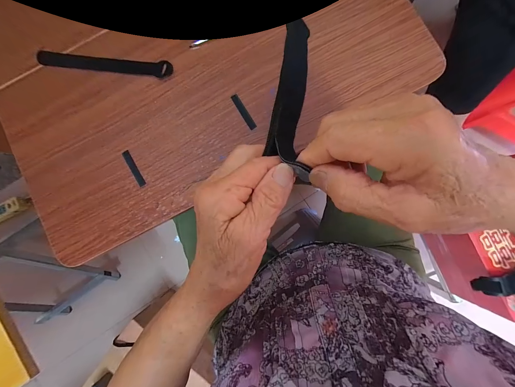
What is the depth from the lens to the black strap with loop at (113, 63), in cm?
31.0
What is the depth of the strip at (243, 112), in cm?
29.9
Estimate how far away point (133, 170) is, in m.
0.297
